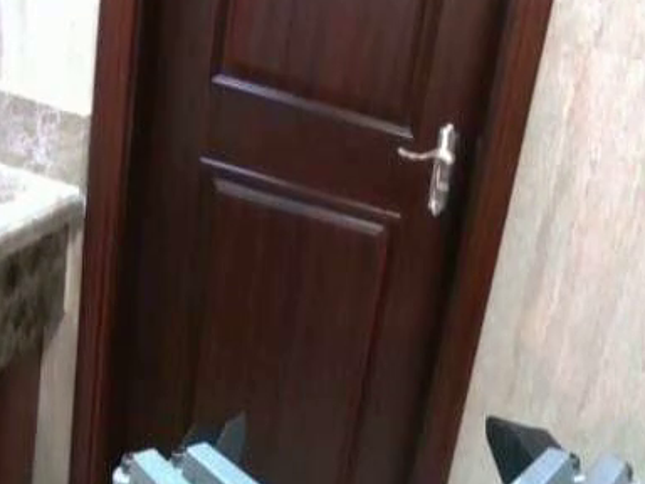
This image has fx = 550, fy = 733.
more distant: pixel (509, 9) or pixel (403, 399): pixel (403, 399)
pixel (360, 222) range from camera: 117 cm
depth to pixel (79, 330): 113 cm
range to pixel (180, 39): 113 cm
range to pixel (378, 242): 117 cm
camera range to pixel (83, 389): 115 cm
